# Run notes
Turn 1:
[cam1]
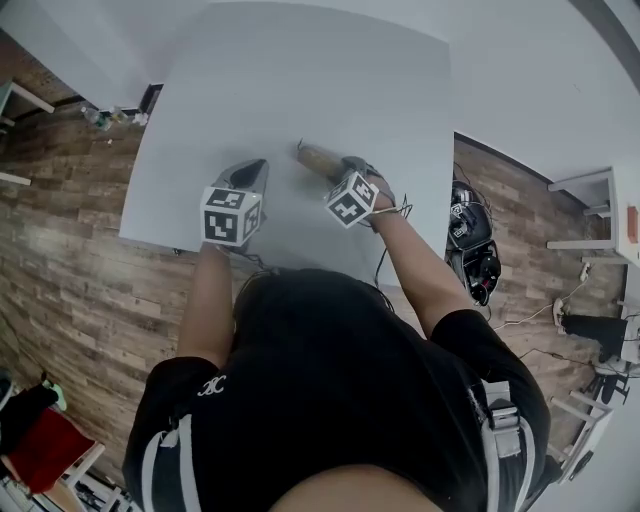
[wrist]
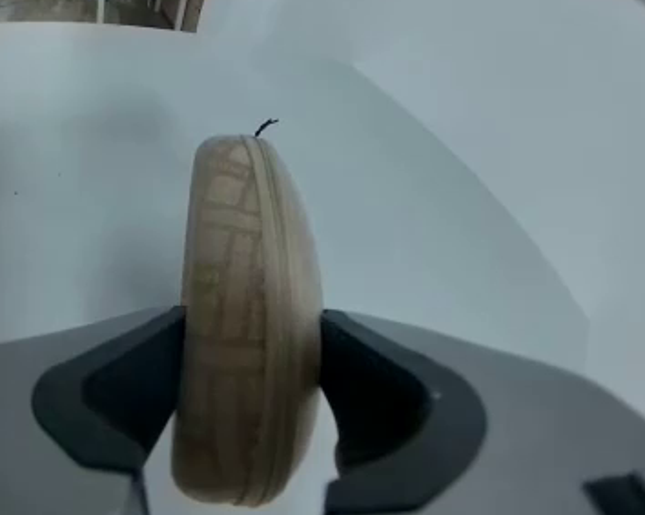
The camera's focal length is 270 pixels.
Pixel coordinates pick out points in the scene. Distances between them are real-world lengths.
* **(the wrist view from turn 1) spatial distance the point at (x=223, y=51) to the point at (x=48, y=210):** 0.498 m
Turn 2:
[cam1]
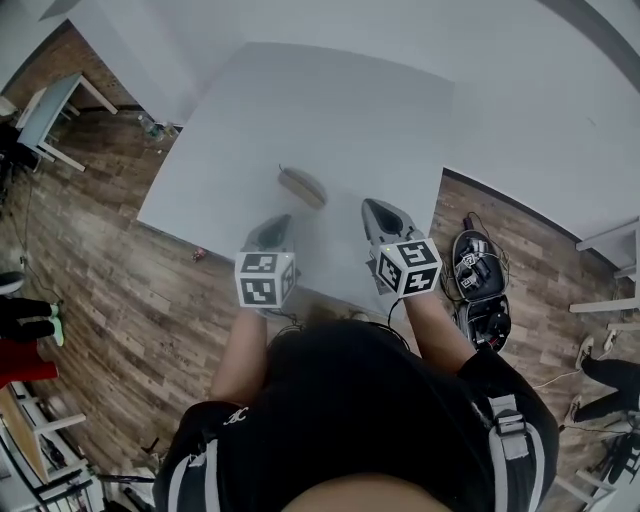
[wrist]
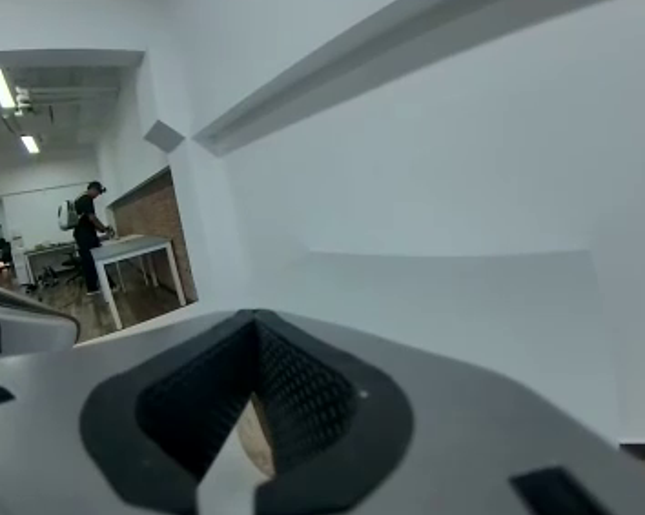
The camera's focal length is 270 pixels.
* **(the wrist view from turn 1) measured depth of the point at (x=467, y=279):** 0.441 m
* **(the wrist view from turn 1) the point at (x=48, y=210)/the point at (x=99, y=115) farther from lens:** The point at (x=99, y=115)
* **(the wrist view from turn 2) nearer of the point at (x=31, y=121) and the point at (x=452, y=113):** The point at (x=452, y=113)
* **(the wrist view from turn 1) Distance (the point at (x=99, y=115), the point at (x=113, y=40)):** 0.252 m
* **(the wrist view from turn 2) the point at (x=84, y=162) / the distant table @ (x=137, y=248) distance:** 4.125 m
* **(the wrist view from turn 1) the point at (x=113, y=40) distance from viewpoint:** 0.286 m
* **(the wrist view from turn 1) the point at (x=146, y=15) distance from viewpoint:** 1.857 m
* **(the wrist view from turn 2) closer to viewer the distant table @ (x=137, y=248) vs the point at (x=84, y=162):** The distant table @ (x=137, y=248)
